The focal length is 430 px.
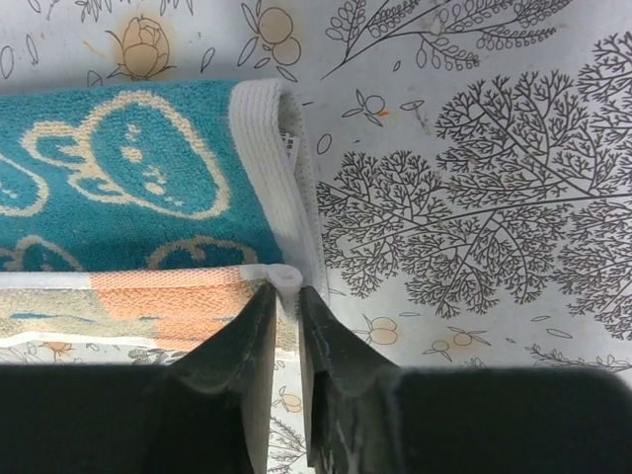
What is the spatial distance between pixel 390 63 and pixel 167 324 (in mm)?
128

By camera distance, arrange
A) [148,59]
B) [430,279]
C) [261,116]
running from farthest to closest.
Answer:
1. [430,279]
2. [148,59]
3. [261,116]

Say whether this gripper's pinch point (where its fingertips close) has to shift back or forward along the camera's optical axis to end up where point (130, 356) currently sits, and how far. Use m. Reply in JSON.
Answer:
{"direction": "forward", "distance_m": 0.071}

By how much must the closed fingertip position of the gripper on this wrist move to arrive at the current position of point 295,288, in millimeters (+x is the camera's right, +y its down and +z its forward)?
(4, -2, -8)

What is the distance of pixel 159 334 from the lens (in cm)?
18.2

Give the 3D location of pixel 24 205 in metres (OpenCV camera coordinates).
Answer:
(-0.115, -0.012, 0.161)

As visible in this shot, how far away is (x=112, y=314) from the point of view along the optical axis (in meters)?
0.170

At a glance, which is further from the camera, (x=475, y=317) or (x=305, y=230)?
(x=475, y=317)

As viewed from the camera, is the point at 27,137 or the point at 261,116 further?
the point at 27,137

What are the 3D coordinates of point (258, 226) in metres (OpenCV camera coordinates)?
(-0.020, -0.004, 0.145)

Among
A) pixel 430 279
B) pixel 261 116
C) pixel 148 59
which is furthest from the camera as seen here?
pixel 430 279

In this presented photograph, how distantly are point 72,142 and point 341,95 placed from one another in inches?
3.49

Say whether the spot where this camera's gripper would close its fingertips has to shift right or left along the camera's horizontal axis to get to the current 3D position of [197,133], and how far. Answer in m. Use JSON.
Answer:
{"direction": "left", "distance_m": 0.025}

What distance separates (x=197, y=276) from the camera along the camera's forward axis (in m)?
0.148

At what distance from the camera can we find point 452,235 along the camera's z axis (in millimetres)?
148

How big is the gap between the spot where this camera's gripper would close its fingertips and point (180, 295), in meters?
0.040

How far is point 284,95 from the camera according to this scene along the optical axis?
0.412ft

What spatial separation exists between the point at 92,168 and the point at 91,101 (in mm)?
26

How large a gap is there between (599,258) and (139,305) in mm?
162

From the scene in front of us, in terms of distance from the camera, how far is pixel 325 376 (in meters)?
0.072

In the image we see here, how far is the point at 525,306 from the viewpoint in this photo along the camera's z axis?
6.19 inches

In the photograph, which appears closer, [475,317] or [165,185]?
[165,185]

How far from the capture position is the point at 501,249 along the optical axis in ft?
0.484

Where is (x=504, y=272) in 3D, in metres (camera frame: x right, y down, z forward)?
(0.065, 0.012, 0.152)

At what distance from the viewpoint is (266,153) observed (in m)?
0.121

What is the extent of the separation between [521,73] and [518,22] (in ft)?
0.043

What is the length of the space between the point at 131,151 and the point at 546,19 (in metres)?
0.122
